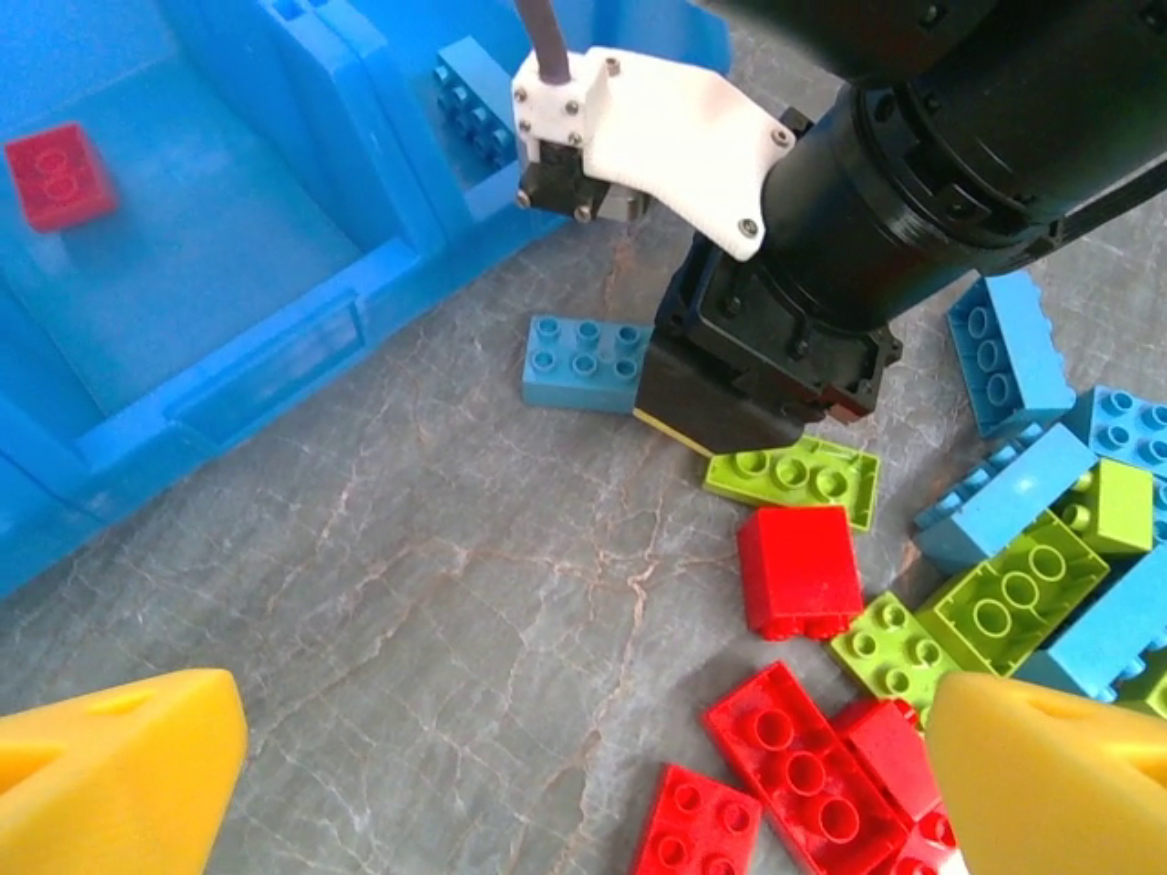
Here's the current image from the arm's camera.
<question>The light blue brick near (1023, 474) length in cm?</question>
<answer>About 7.0 cm.</answer>
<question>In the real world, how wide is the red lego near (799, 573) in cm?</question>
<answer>About 4.0 cm.</answer>
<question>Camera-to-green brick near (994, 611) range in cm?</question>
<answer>About 25.4 cm.</answer>
